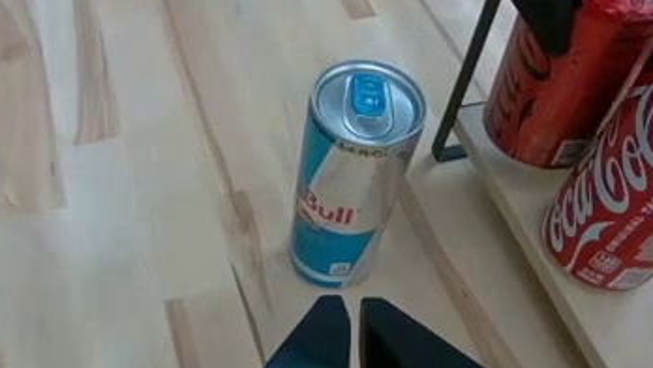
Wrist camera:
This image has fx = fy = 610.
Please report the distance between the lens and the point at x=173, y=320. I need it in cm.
33.9
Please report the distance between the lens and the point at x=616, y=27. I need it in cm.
26.8
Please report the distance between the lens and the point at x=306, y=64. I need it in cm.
47.6
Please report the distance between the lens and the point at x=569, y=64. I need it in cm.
29.1
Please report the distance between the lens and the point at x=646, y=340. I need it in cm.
31.7
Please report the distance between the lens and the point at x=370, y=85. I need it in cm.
27.7
